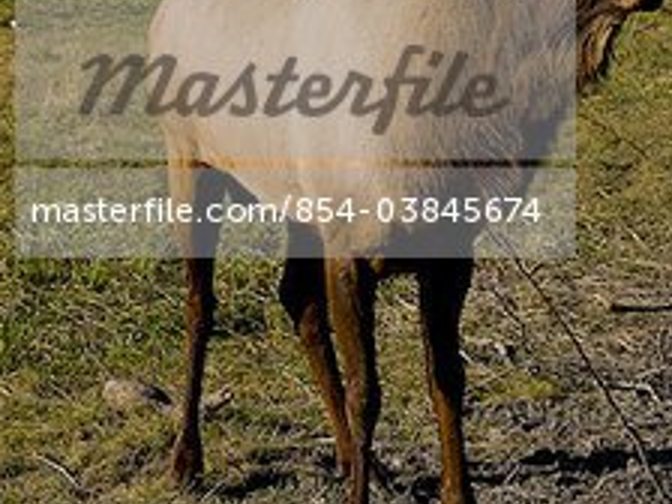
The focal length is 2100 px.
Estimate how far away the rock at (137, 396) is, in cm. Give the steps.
Opposite edges: (102, 392), (173, 401)
Real size ≈ 23.2 cm
Apparent size = √((173 − 102)² + (401 − 392)²) = 72 px
Depth = focal length × real size ÷ apparent size = 2100 × 23.2 ÷ 72 = 676.7 cm
